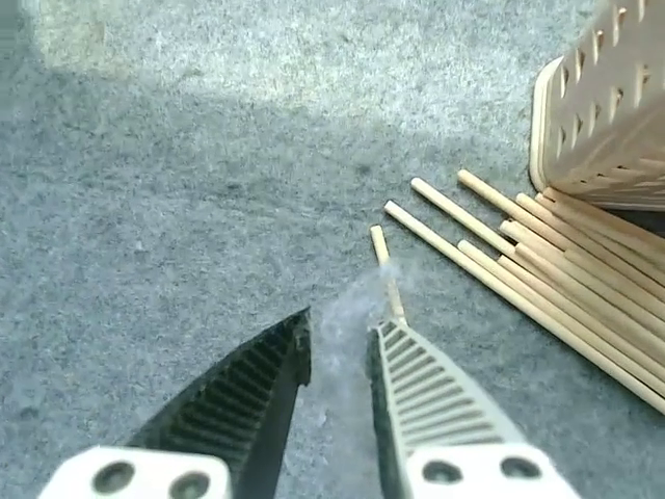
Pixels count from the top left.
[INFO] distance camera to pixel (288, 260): 24 centimeters.
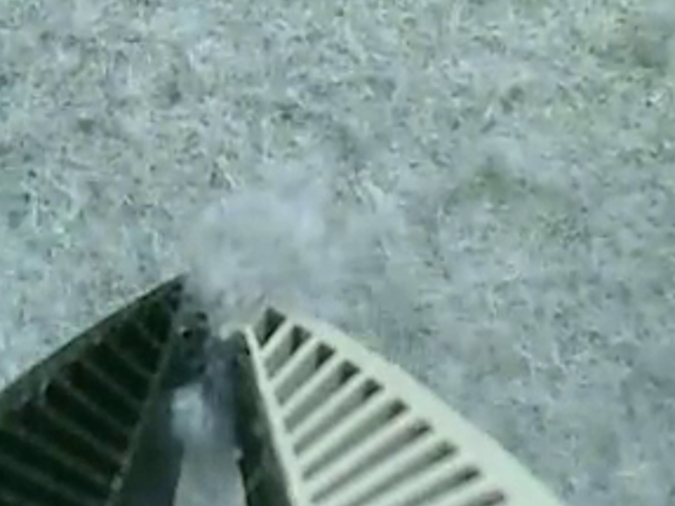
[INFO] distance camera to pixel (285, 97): 17 centimeters.
